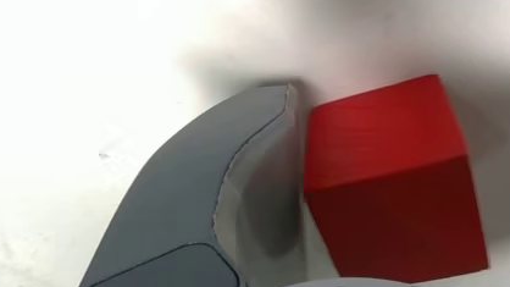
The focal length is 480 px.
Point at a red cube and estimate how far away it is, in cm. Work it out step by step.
Pixel: (393, 178)
Opposite edges: (306, 201), (470, 170)
Apparent size = sqrt((470 - 306)^2 + (201 - 170)^2) = 167 px
Real size: about 3.8 cm
Depth = focal length * real size / apparent size = 480 * 3.8 / 167 = 10.9 cm
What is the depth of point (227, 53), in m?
0.141
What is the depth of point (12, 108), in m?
0.157
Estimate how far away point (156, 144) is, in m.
0.161
